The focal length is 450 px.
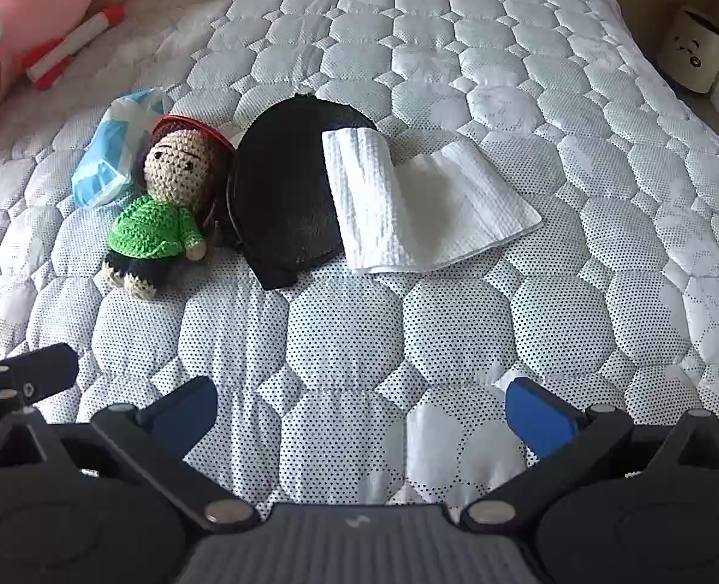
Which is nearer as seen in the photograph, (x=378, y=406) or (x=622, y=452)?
(x=622, y=452)

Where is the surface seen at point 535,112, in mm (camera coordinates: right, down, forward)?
(161, -162, 363)

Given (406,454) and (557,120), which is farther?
(557,120)

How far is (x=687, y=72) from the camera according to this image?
1073mm

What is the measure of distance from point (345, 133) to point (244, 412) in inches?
7.31

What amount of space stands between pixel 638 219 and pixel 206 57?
452mm

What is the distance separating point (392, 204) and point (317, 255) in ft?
0.19

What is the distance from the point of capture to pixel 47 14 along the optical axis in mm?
376

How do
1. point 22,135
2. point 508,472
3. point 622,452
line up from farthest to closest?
point 22,135, point 508,472, point 622,452

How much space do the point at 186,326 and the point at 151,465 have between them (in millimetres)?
223

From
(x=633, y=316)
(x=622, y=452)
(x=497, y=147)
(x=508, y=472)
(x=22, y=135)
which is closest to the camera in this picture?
(x=622, y=452)

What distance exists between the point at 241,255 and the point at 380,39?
0.29 meters

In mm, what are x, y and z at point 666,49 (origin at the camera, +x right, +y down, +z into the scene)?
(1058, -824, 1103)

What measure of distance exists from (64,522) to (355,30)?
503mm

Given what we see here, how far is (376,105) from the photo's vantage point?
0.37m

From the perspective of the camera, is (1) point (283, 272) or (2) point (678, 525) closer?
(2) point (678, 525)

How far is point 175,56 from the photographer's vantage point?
1.409 feet

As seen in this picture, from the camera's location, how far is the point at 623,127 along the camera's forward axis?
0.35 meters

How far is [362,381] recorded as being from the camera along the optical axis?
25.8 centimetres

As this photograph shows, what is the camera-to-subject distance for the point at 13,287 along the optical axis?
291 mm

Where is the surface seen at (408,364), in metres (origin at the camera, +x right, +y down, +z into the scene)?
(0.029, 0.043, 0.262)

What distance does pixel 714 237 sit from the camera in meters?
0.29

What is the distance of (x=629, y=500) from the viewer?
54 millimetres
